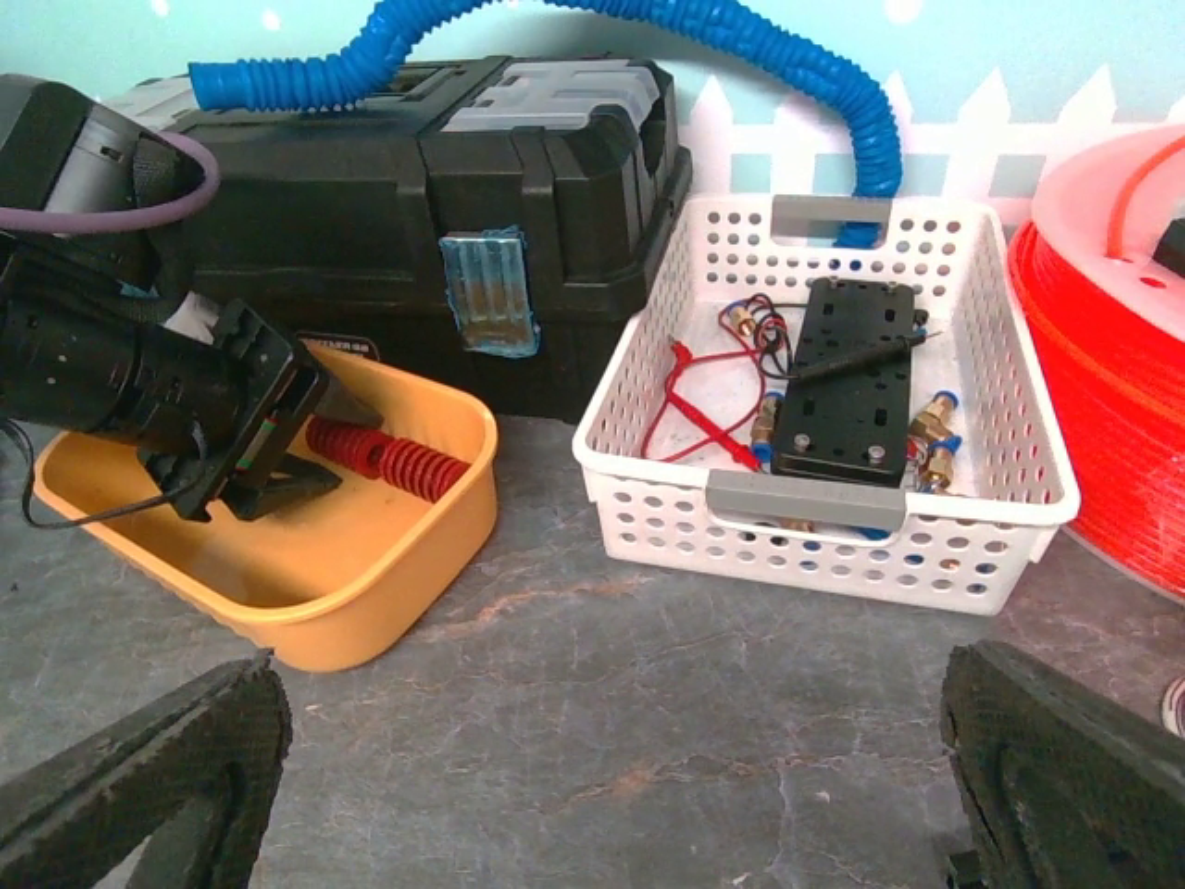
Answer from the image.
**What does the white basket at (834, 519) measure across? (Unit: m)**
Approx. 0.202 m

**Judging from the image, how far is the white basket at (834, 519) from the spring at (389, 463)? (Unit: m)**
Approx. 0.247 m

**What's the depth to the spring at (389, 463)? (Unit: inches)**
Approx. 16.3 in

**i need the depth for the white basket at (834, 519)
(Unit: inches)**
Approx. 11.5 in

